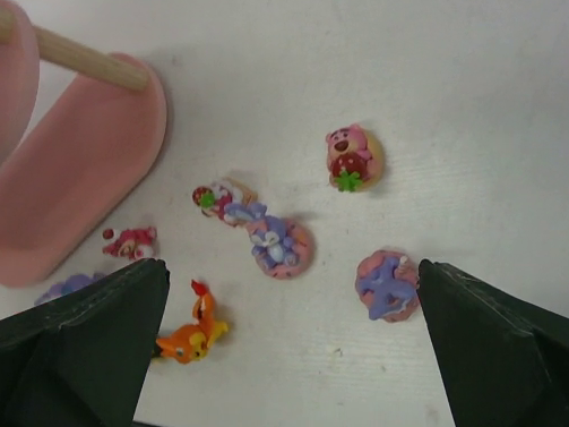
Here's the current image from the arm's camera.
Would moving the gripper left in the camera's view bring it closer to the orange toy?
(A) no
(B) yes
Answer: B
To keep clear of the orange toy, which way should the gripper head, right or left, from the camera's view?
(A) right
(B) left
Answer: A
